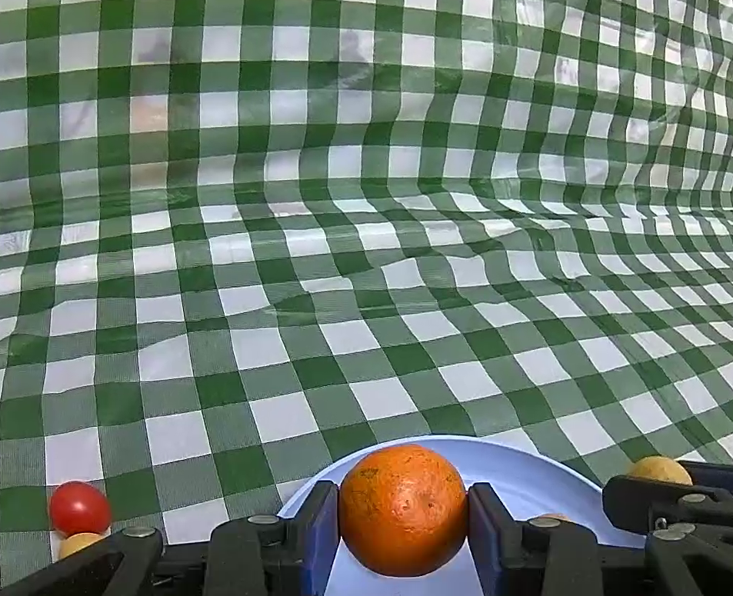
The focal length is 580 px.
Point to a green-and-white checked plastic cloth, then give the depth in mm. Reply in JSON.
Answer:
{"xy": [423, 229], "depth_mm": 513}

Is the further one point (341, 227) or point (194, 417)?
point (341, 227)

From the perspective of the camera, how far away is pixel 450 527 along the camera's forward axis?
131 mm

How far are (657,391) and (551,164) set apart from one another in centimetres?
33.0

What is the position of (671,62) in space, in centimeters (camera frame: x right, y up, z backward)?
(39.2, 32.2, -63.2)

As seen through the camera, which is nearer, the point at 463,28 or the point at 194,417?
the point at 194,417

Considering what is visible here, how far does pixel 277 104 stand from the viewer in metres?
0.495

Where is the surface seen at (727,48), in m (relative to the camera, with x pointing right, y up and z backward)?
(0.518, 0.386, -0.665)

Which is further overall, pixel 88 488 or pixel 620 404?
pixel 620 404

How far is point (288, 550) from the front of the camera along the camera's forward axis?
0.324 ft

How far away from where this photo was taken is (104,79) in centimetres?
42.4

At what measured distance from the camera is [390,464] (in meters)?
0.142

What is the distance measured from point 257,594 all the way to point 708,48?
0.860 metres

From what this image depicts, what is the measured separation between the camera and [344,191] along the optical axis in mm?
557

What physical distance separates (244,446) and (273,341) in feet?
0.291

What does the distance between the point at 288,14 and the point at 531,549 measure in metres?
0.488

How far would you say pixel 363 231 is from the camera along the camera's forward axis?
19.48 inches

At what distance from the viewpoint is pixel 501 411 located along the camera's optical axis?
0.352 m
